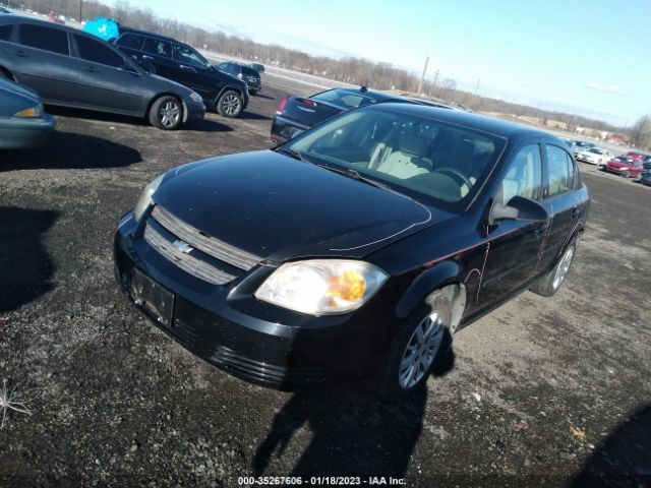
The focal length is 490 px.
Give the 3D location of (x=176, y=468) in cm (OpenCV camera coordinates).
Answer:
(-66, 99, 216)

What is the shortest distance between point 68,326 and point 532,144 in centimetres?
354

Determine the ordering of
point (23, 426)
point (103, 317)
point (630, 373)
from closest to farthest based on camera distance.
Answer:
point (23, 426) < point (103, 317) < point (630, 373)

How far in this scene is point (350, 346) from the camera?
2.37 meters

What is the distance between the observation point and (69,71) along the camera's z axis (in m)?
8.19

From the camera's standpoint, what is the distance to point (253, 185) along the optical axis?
2.97m

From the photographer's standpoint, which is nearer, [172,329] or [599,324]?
[172,329]

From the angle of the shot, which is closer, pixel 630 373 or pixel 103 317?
pixel 103 317

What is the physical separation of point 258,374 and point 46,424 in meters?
0.99

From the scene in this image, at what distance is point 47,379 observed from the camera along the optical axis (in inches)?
98.5

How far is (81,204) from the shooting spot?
16.2ft

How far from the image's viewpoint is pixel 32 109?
5.46 m

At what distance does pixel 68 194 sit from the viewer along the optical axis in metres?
5.12

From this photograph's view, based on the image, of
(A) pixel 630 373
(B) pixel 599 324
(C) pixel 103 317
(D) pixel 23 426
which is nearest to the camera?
(D) pixel 23 426

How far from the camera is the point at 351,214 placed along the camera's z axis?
9.02 ft

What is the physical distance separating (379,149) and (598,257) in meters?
5.51

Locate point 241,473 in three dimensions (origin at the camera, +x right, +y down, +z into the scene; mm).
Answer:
(-380, 1039, 2205)

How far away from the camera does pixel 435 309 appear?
2.82 meters

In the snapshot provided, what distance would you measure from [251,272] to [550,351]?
9.58 feet

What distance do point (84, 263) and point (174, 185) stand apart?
1.33 m

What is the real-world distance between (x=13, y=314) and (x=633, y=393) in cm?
429

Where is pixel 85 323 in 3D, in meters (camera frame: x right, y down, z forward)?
(-1.49, 0.50, 3.03)
